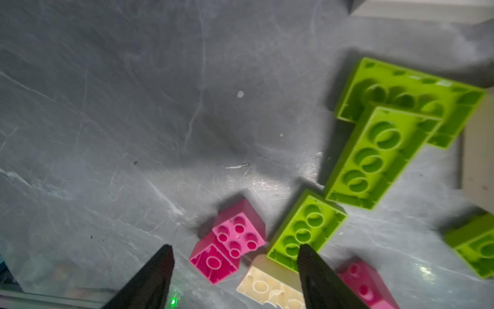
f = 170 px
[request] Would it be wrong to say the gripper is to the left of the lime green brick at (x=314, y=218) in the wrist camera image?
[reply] No
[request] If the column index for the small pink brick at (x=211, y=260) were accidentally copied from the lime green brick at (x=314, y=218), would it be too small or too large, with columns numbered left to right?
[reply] Too large
